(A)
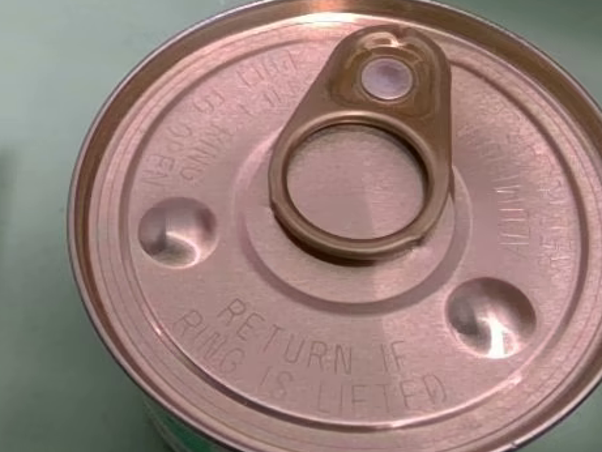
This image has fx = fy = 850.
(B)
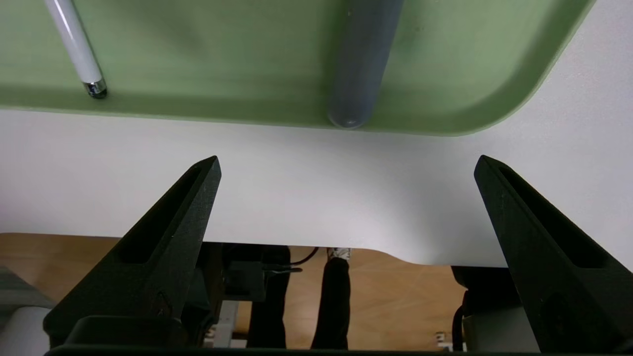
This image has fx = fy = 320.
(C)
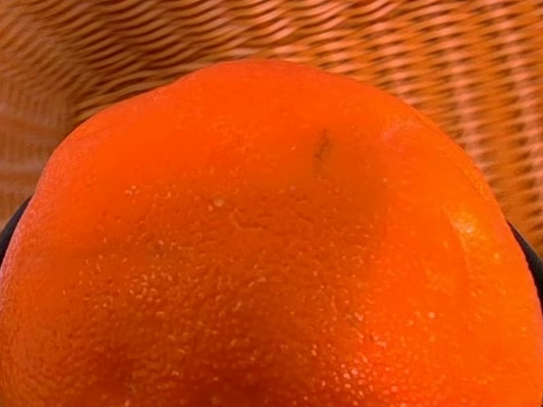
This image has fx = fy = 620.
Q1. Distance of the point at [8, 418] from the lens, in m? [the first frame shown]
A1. approx. 0.129m

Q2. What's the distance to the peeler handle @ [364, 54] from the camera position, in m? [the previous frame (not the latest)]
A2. approx. 0.134m

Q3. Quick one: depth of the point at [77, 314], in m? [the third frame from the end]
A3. approx. 0.139m

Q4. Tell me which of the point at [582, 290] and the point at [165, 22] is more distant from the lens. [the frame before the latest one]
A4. the point at [165, 22]

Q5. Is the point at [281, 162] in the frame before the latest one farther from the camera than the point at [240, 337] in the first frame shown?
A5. yes

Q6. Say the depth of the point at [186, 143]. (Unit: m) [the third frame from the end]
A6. approx. 0.099m

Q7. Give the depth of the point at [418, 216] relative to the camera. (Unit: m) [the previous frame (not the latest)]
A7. approx. 0.238m

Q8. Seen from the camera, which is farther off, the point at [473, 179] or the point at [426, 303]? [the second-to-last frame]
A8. the point at [426, 303]

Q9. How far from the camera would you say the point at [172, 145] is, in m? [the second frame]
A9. approx. 0.191m

